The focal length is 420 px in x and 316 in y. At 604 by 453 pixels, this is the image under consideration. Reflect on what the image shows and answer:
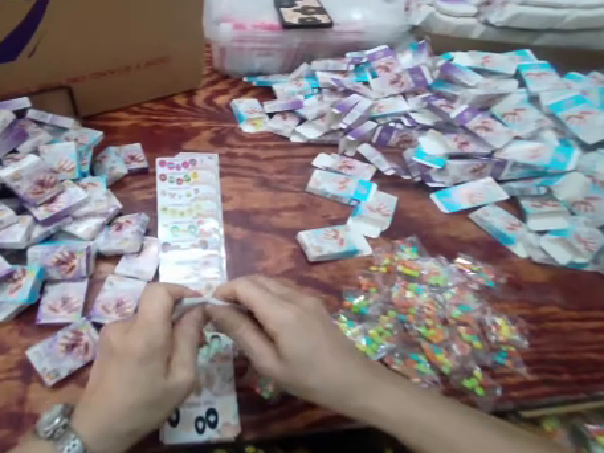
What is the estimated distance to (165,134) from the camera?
0.58 m

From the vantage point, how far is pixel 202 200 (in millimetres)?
501

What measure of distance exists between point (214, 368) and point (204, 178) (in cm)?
26.3

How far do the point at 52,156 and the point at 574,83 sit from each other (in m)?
0.74

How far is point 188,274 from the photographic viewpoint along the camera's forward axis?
451 mm

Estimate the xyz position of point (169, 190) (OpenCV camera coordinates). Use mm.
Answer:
(-161, -53, 490)

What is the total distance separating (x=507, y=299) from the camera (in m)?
0.56

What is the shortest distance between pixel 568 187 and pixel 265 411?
1.635 ft

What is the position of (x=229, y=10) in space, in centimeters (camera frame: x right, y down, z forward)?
(-11.0, -45.9, 58.3)

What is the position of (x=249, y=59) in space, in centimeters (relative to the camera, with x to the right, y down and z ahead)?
(-8.3, -37.6, 65.4)

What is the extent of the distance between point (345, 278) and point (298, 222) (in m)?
0.10

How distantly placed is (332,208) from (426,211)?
0.418 feet

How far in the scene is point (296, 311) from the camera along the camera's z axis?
0.32 m

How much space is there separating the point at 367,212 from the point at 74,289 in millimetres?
359

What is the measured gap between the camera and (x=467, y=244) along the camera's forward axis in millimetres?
605

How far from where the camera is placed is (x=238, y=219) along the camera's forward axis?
1.727 feet

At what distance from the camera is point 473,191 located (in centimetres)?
62.8

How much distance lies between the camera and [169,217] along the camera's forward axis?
1.548 ft
